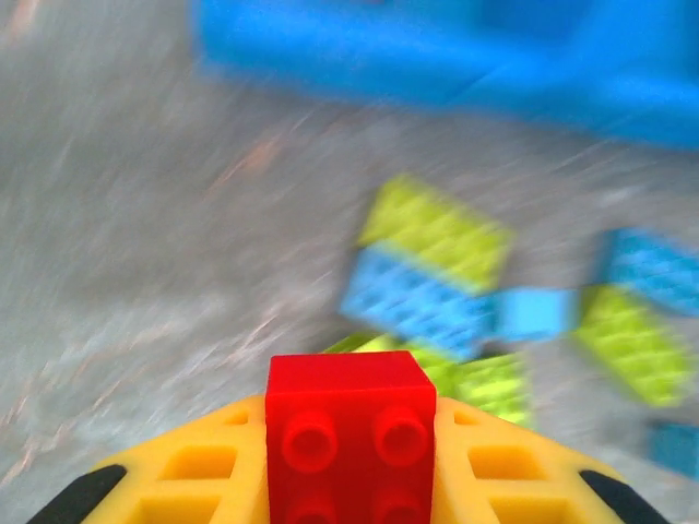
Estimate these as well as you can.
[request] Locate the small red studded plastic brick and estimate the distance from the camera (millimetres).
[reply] (x=346, y=419), 71 mm
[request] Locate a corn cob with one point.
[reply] No corn cob in view, so I can't say.
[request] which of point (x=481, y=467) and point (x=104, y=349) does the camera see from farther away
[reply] point (x=104, y=349)
